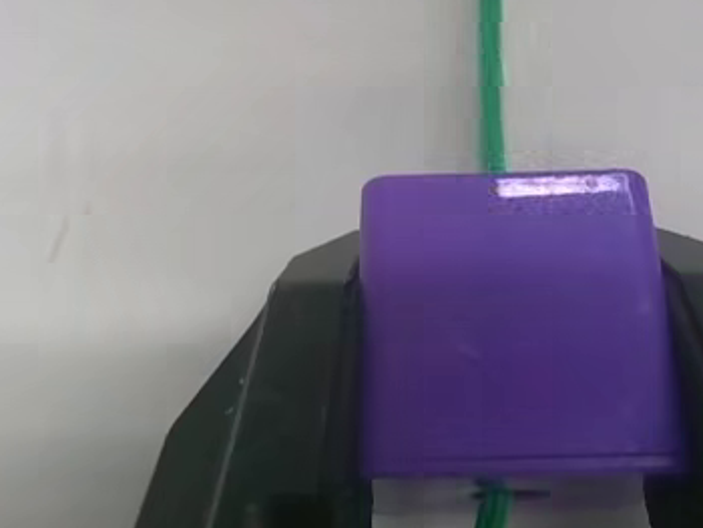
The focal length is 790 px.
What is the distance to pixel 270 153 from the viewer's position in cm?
11.4

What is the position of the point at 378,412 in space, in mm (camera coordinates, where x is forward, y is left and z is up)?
(75, -3, -14)

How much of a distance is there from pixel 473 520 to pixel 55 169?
77 mm

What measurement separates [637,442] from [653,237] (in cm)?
1.9

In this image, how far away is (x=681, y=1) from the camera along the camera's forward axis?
0.367 ft

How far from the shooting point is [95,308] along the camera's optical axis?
4.48 inches

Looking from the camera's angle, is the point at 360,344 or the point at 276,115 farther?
the point at 276,115

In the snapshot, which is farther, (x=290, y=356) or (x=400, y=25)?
(x=400, y=25)

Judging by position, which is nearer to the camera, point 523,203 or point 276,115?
point 523,203

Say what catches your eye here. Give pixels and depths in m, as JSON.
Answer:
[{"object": "purple block", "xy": [517, 318], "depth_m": 0.072}]

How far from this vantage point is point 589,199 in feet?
0.245

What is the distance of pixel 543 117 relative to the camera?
108 millimetres

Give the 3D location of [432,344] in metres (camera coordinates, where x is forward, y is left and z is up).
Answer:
(0.074, -0.008, -0.007)

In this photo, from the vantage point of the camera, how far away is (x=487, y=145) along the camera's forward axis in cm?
10.8

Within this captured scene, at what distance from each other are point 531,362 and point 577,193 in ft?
0.056

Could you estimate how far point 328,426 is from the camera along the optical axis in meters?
0.065

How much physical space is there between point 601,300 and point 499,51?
0.173 feet

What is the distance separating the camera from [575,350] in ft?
0.231
